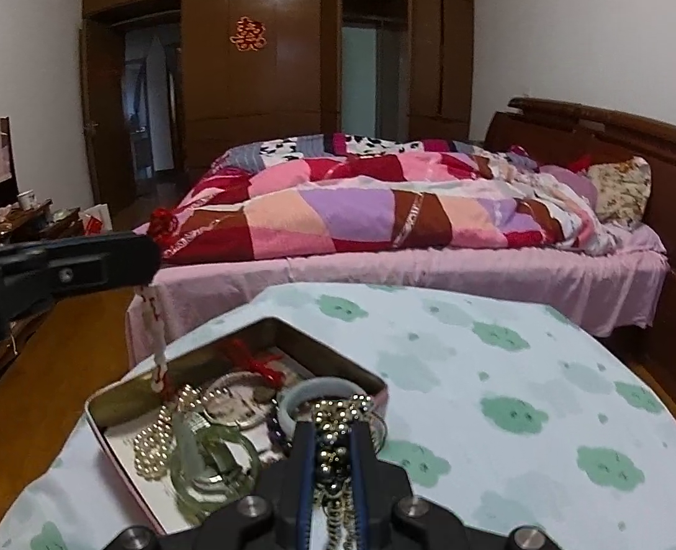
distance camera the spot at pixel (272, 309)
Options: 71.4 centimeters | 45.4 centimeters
45.4 centimeters
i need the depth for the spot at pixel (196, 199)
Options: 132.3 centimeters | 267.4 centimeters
132.3 centimeters
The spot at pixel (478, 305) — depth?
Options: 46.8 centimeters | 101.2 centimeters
46.8 centimeters
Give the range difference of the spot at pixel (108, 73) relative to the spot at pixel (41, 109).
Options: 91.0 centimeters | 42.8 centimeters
91.0 centimeters
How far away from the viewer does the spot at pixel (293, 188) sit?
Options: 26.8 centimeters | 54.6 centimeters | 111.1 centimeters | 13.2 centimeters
111.1 centimeters
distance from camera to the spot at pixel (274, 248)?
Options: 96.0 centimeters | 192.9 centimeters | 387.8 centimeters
96.0 centimeters
